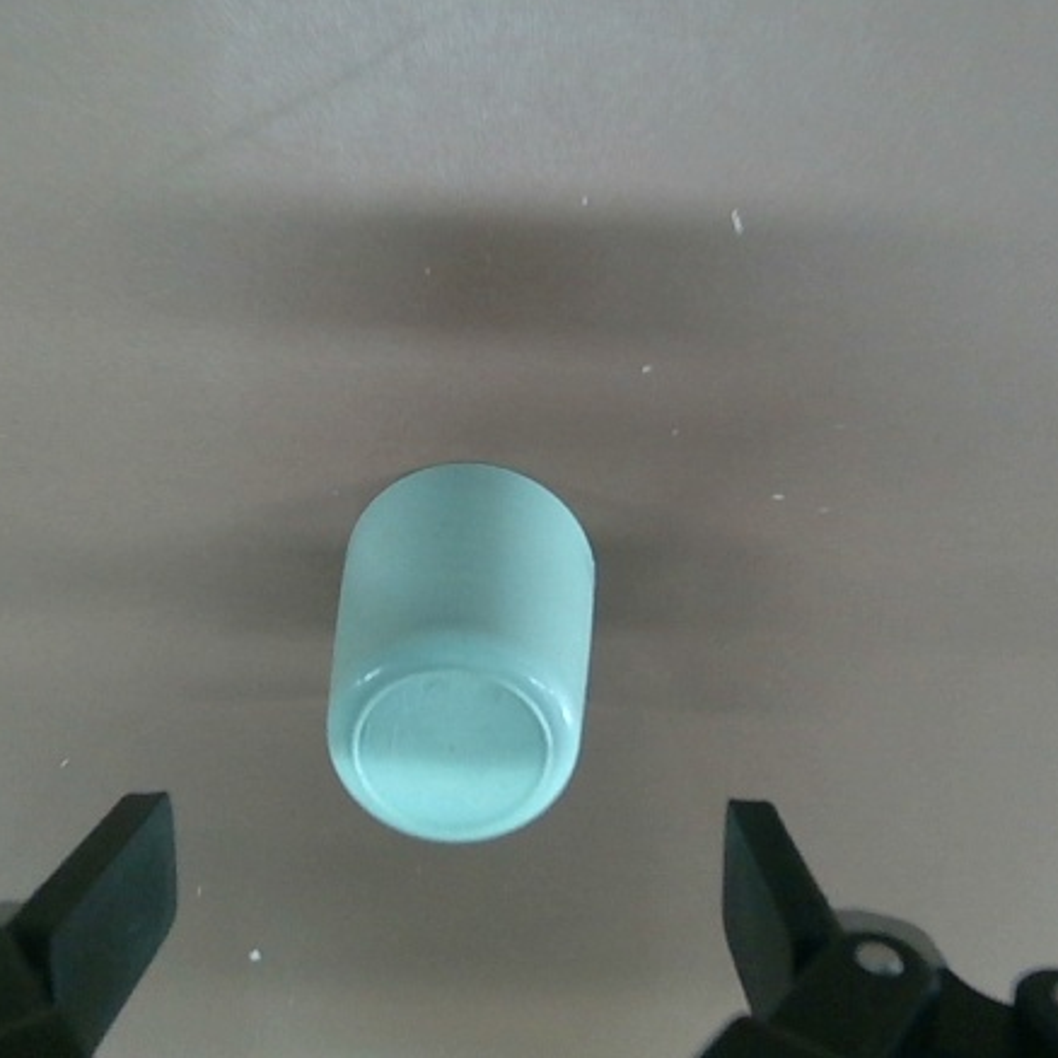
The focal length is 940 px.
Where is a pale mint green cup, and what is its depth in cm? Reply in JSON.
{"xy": [469, 573], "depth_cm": 22.2}
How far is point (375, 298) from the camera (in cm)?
25.2
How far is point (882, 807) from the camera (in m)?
0.313
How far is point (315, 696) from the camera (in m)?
0.296
